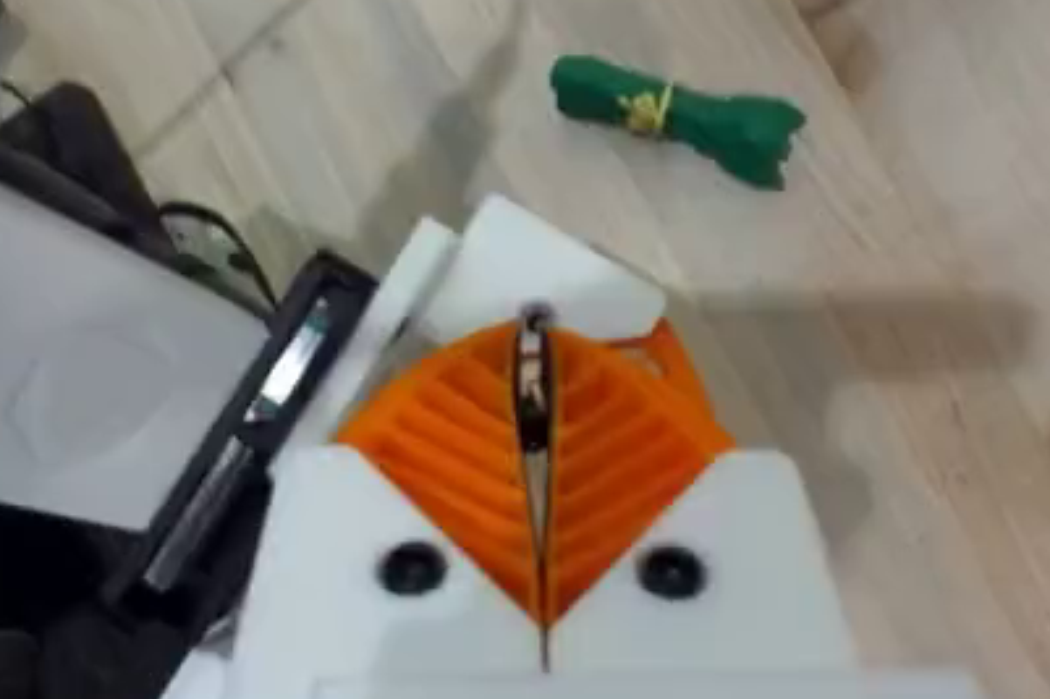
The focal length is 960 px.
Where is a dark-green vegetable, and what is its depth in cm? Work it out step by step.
Location: (676, 113)
Edges: (551, 70), (792, 150)
Apparent size = sqrt((792 - 551)**2 + (150 - 70)**2) = 254 px
Actual size ~ 9.9 cm
Distance = focal length * actual size / apparent size = 960 * 9.9 / 254 = 37.4 cm
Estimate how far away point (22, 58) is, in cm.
45.6
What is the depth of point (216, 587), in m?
0.235
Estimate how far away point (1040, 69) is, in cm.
37.4
